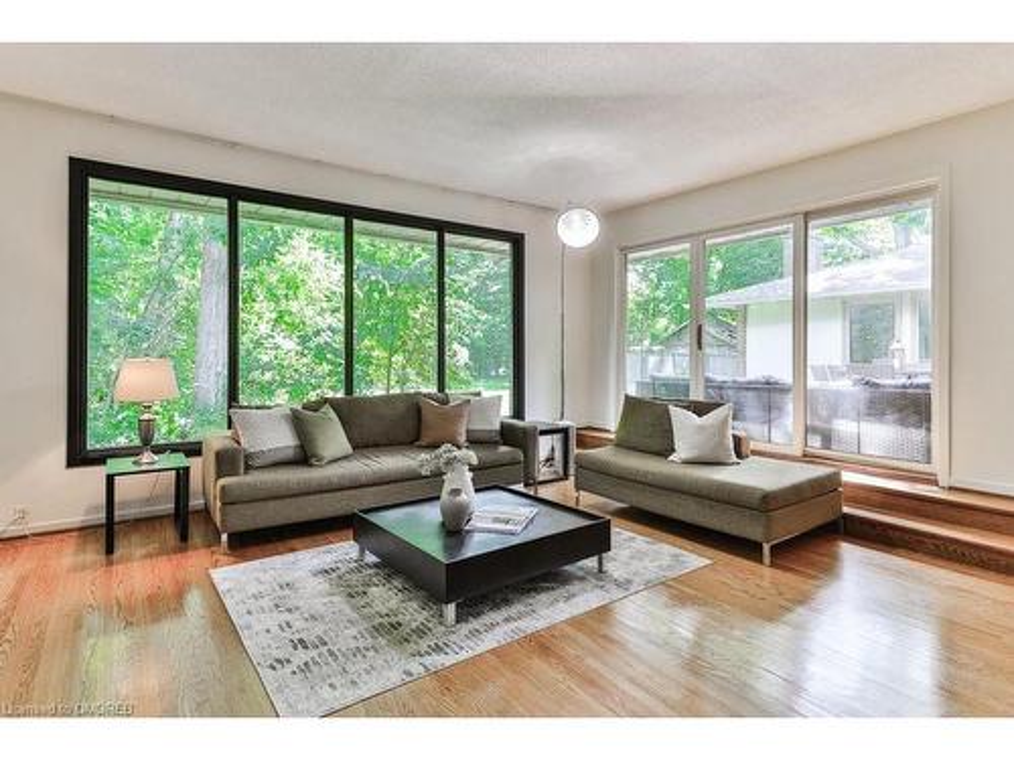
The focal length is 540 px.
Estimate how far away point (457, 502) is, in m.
2.59
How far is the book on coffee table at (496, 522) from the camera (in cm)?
269.9
